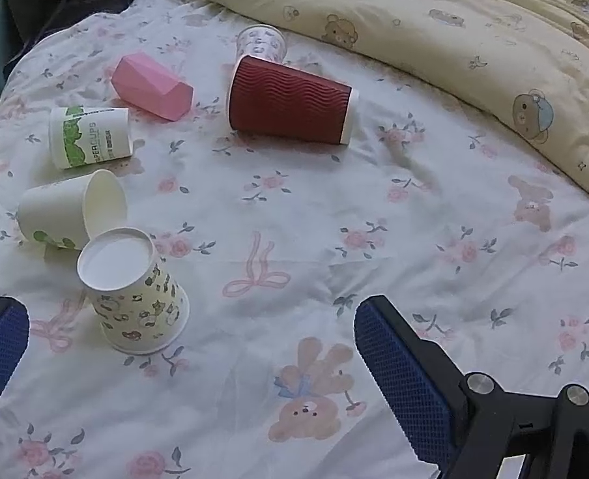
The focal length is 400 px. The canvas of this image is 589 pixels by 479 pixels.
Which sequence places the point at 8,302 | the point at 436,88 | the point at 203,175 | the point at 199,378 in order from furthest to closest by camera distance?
the point at 436,88 → the point at 203,175 → the point at 199,378 → the point at 8,302

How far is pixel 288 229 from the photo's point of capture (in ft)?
1.130

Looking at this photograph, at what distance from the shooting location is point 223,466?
0.217 m

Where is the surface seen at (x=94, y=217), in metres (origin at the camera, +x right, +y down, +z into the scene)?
(-0.159, -0.016, 0.292)

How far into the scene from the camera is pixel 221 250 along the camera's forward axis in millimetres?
330

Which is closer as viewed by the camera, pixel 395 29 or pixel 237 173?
pixel 237 173

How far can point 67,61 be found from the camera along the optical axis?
21.17 inches

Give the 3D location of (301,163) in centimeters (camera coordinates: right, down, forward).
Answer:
(0.9, -7.6, 40.4)

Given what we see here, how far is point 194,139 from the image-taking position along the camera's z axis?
42.9cm

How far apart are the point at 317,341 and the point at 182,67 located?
43.8 cm

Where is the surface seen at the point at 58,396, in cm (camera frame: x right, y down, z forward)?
(-15.9, 12.0, 23.6)

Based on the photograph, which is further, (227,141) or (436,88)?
(436,88)

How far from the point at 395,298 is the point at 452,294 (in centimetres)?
4.9

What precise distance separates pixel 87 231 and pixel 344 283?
0.671ft

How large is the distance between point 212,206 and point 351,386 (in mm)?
203

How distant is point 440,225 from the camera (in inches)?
13.52

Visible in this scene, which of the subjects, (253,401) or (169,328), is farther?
(169,328)

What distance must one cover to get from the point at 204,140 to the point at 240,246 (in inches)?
6.22

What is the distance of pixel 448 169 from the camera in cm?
38.0

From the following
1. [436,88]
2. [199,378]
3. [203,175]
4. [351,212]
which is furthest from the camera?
[436,88]

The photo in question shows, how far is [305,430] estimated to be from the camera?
23.5 cm

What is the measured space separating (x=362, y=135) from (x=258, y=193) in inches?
5.63

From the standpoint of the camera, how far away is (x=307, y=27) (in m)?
0.543
